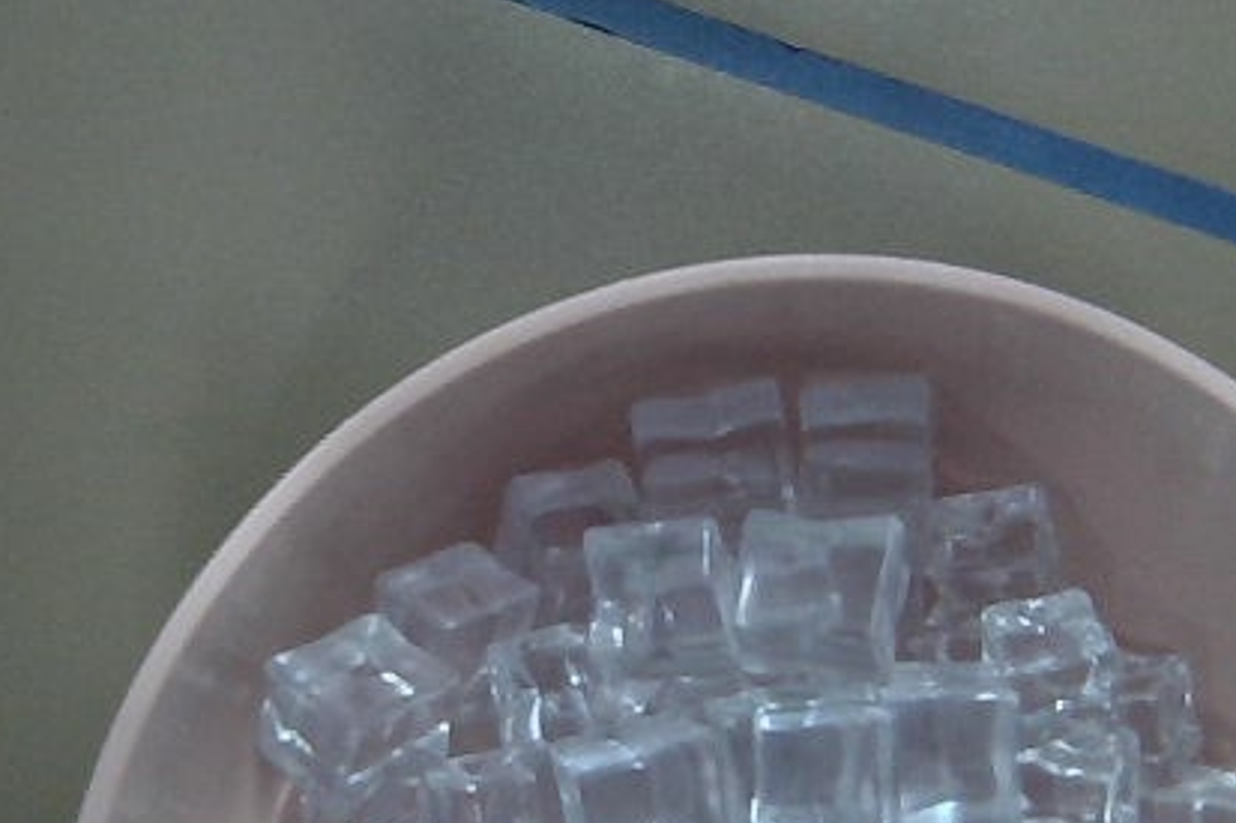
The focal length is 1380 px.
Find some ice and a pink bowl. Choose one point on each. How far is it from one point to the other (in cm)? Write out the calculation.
Ice: pixel (821, 585), depth ≈ 21.8 cm
Pink bowl: pixel (1219, 540), depth ≈ 21.0 cm
Difference across the image ≈ 5.9 cm
Depth difference = 21.8 - 21.0 = 0.8 cm
Total distance = √(difference across the image² + depth difference²) = √(5.9² + 0.8²) = 6.0 cm
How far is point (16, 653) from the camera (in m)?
0.28
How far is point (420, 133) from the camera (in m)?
0.28
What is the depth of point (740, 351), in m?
0.21
